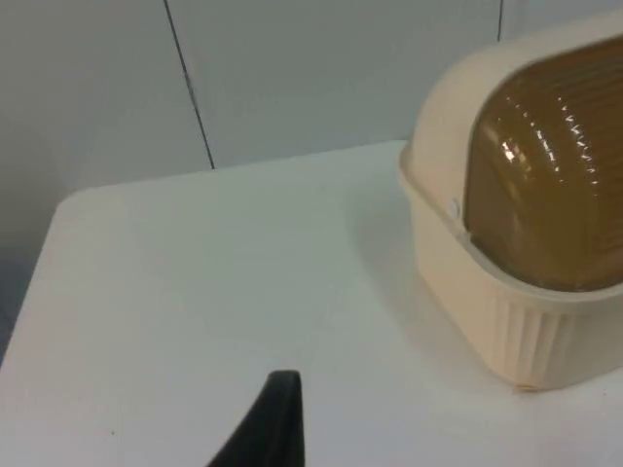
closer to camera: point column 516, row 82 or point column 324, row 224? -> point column 516, row 82
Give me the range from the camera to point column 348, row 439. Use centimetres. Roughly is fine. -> 50 cm
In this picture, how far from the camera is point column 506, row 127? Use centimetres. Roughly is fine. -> 44 cm
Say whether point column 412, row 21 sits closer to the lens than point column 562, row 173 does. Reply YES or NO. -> NO
